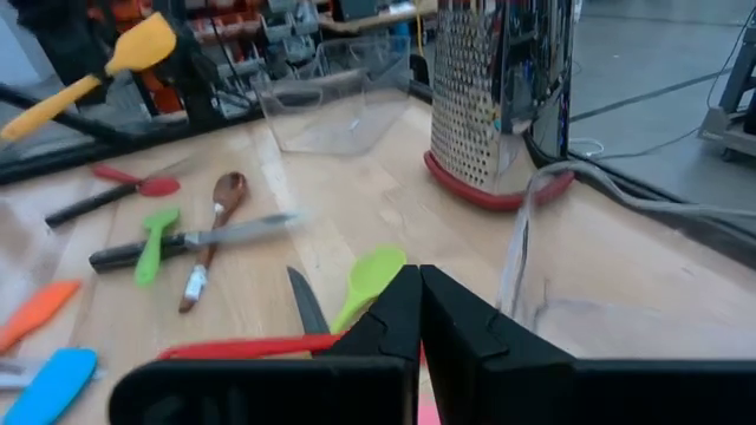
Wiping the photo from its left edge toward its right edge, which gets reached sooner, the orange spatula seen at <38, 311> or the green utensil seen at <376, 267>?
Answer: the orange spatula
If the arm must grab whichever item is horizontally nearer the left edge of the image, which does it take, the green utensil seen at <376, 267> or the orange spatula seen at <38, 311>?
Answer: the orange spatula
